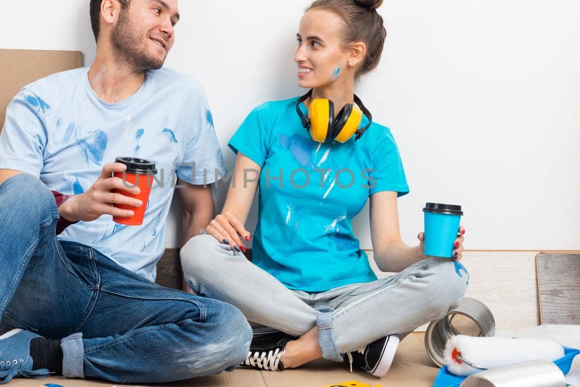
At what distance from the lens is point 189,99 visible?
2.14m

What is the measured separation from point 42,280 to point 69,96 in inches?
21.5

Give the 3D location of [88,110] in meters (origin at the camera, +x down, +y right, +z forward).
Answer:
(-0.22, -0.53, 2.03)

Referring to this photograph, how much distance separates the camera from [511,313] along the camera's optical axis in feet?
7.92

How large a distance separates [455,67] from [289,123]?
0.57 metres

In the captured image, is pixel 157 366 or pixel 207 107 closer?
pixel 157 366

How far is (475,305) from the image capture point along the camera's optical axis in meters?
2.08

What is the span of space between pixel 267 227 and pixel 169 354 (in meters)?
0.56

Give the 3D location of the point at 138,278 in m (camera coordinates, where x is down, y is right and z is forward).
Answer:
(0.21, -0.37, 1.92)

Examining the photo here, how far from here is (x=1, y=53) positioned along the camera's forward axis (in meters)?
2.16

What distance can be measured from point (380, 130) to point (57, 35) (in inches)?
37.9

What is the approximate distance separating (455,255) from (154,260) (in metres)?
0.77

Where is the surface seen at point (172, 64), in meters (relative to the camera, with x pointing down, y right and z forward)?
(-0.38, -0.34, 2.26)

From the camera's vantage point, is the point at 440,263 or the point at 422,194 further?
the point at 422,194

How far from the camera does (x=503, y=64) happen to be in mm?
2386

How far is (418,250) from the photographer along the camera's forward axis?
77.9 inches

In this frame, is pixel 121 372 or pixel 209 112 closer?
pixel 121 372

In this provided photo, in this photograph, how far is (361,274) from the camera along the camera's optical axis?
7.00 ft

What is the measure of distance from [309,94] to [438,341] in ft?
2.47

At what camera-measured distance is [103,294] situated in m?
1.84

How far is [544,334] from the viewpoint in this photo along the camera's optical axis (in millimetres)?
2286
